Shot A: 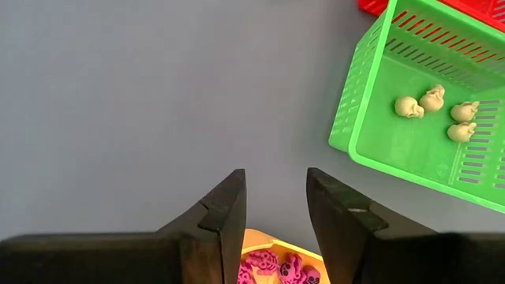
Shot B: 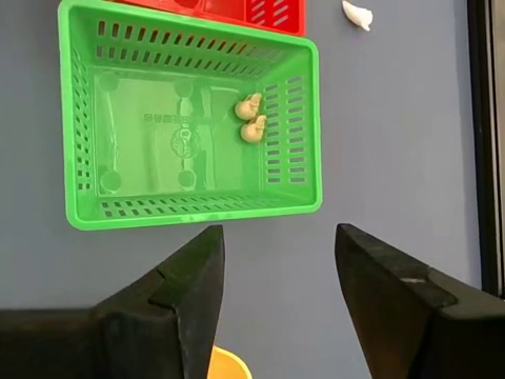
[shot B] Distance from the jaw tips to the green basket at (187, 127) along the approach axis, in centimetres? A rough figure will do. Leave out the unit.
15
